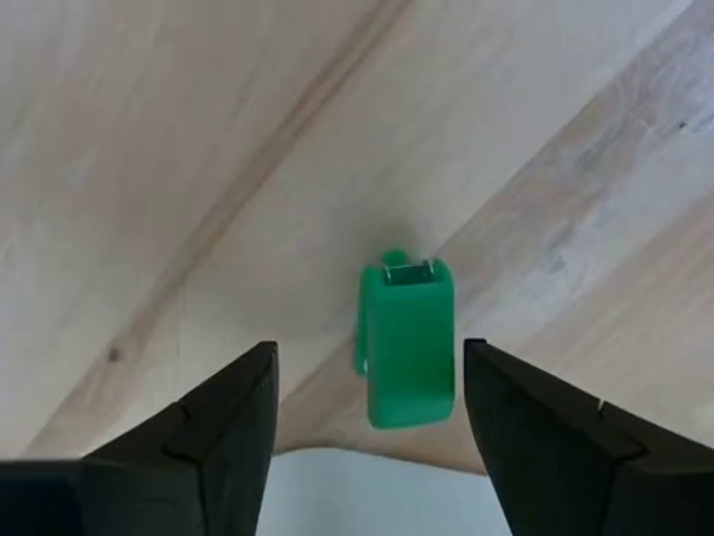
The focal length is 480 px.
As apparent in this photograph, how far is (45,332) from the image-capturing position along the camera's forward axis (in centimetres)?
10.1

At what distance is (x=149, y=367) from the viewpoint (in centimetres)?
11.4

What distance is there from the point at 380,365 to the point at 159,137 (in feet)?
0.20

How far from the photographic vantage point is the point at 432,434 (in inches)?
6.16

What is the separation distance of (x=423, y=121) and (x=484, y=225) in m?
0.03

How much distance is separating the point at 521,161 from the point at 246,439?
7.8 cm

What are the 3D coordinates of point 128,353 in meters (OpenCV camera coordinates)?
(-0.054, 0.020, 0.110)

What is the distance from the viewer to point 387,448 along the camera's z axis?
155 mm

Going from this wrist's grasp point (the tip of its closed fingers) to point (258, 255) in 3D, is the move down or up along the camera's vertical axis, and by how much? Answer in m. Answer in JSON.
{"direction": "up", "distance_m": 0.023}

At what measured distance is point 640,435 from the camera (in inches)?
2.63

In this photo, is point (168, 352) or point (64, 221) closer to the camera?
point (64, 221)

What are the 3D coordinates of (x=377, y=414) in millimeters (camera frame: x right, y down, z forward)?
(4, 31, 103)

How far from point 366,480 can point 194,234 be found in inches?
3.23

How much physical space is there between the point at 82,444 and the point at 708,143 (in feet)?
0.56

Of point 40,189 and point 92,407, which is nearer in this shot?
point 40,189

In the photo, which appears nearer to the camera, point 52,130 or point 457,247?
point 52,130

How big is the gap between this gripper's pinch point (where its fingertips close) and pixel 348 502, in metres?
0.04

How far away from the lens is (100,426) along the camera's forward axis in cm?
12.2

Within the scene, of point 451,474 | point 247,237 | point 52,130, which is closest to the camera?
point 52,130

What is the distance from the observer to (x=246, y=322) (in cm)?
11.2

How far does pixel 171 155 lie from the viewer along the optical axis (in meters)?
0.09

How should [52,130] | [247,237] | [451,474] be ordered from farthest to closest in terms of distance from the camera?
1. [451,474]
2. [247,237]
3. [52,130]

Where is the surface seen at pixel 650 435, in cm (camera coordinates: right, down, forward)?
(3.9, 2.3, 6.7)

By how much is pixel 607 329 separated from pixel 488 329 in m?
0.04

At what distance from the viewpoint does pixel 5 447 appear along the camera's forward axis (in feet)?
0.39

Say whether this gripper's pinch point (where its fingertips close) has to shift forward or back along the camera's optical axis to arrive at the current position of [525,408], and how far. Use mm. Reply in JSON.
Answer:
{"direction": "back", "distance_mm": 30}

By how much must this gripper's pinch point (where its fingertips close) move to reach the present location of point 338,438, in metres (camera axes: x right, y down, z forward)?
(-0.008, 0.032, 0.037)
